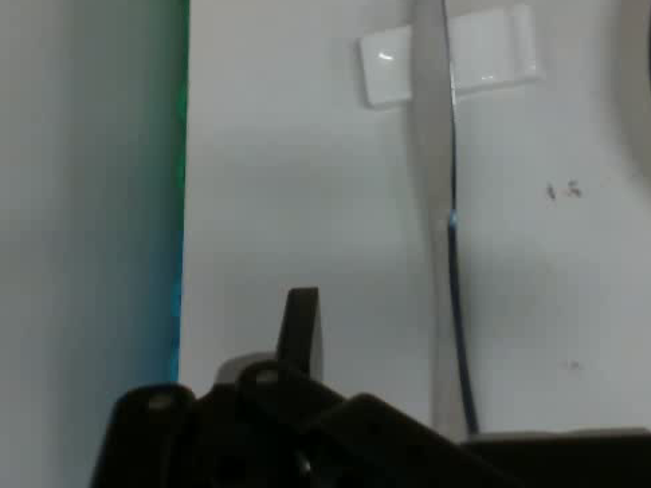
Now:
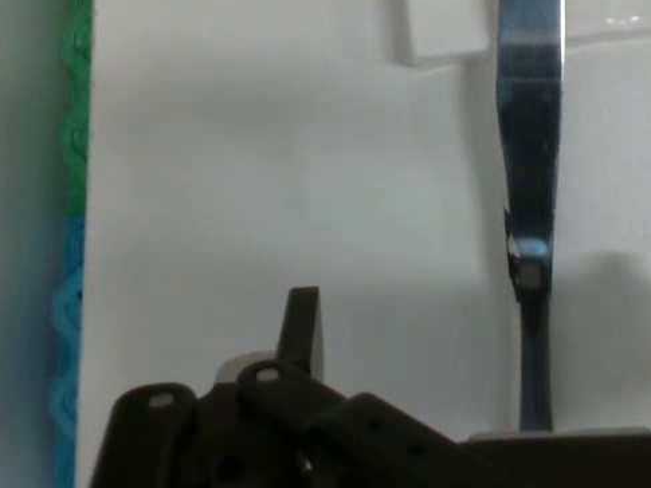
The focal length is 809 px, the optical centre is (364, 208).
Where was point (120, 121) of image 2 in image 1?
[202, 151]
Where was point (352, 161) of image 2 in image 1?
[341, 170]
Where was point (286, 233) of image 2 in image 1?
[302, 217]
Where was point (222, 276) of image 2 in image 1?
[264, 246]
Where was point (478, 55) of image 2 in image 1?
[411, 101]
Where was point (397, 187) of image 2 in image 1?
[369, 185]
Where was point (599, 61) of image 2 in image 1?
[486, 102]
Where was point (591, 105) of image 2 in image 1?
[482, 129]
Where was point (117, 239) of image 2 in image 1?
[201, 225]
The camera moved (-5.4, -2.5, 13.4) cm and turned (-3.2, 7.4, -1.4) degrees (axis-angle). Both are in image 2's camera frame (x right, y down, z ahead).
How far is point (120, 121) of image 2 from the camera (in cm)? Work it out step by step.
In image 1: (202, 151)
Lens distortion: small
Without the rotation = (202, 151) rotated by (3.2, -7.4, 1.4) degrees = (91, 97)
Parallax in x = 91 - 120 = -29 px
Pixels from centre = 91 - 364 = -273 px
Depth = (focal length × move right - pixels from centre × move ahead) / parallax = (809 × (-5.4) - (-273) × 13.4) / (-29) = (-4368.6 - (-3658.2)) / (-29) = -710.4 / (-29) = 24.5 cm
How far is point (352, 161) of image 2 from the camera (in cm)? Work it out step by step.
In image 1: (341, 170)
Lens distortion: small
Without the rotation = (341, 170) rotated by (3.2, -7.4, 1.4) degrees = (237, 122)
Parallax in x = 237 - 352 = -115 px
Pixels from centre = 237 - 364 = -127 px
Depth = (focal length × move right - pixels from centre × move ahead) / parallax = (809 × (-5.4) - (-127) × 13.4) / (-115) = (-4368.6 - (-1701.8)) / (-115) = -2666.8 / (-115) = 23.2 cm
